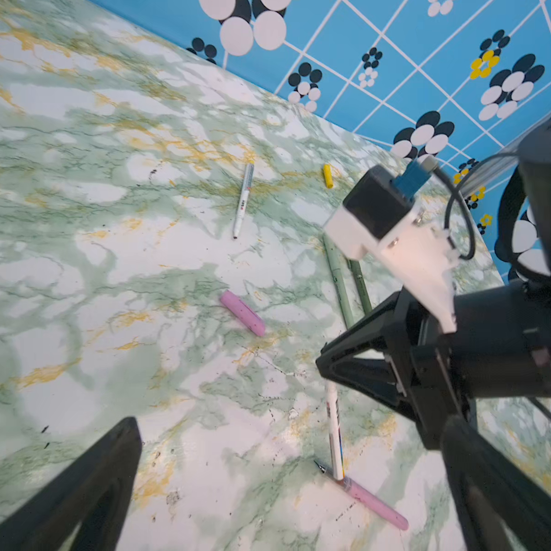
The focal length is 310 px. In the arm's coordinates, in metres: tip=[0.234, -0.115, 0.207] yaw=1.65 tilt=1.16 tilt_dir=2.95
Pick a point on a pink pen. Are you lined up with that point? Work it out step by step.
Pink pen: pixel (373, 501)
Spot straight below the gripper: (149, 467)
Error right in the picture: about 0.211 m
Error up in the picture: about -0.023 m
Picture right, in the arm's axes = (cos(yaw), sin(yaw)) = (cos(1.65), sin(1.65)) = (-0.079, 0.997)
Picture up, in the arm's axes = (-sin(yaw), cos(yaw)) = (-0.997, -0.079)
Move = error right * picture right + error up * picture up = 0.211 * (-0.079, 0.997) + (-0.023) * (-0.997, -0.079) = (0.006, 0.212) m
New position = tip + move = (0.234, -0.115) + (0.006, 0.212) = (0.240, 0.097) m
Distance to move = sqrt(0.006^2 + 0.212^2) = 0.212 m
Lined up (within 0.02 m)? 0.212 >= 0.02, so no
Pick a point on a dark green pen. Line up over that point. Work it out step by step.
Dark green pen: pixel (360, 286)
Spot straight below the gripper: (149, 467)
Error right in the picture: about 0.234 m
Error up in the picture: about 0.207 m
Picture right, in the arm's axes = (cos(yaw), sin(yaw)) = (cos(1.65), sin(1.65)) = (-0.079, 0.997)
Picture up, in the arm's axes = (-sin(yaw), cos(yaw)) = (-0.997, -0.079)
Move = error right * picture right + error up * picture up = 0.234 * (-0.079, 0.997) + 0.207 * (-0.997, -0.079) = (-0.225, 0.217) m
New position = tip + move = (0.234, -0.115) + (-0.225, 0.217) = (0.009, 0.102) m
Distance to move = sqrt((-0.225)^2 + 0.217^2) = 0.313 m
Lined up to begin with (within 0.02 m)? 0.313 >= 0.02, so no
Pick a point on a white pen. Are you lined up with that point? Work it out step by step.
White pen: pixel (334, 430)
Spot straight below the gripper: (149, 467)
Error right in the picture: about 0.156 m
Error up in the picture: about 0.030 m
Picture right, in the arm's axes = (cos(yaw), sin(yaw)) = (cos(1.65), sin(1.65)) = (-0.079, 0.997)
Picture up, in the arm's axes = (-sin(yaw), cos(yaw)) = (-0.997, -0.079)
Move = error right * picture right + error up * picture up = 0.156 * (-0.079, 0.997) + 0.030 * (-0.997, -0.079) = (-0.042, 0.153) m
New position = tip + move = (0.234, -0.115) + (-0.042, 0.153) = (0.192, 0.038) m
Distance to move = sqrt((-0.042)^2 + 0.153^2) = 0.159 m
Lined up (within 0.02 m)? 0.159 >= 0.02, so no
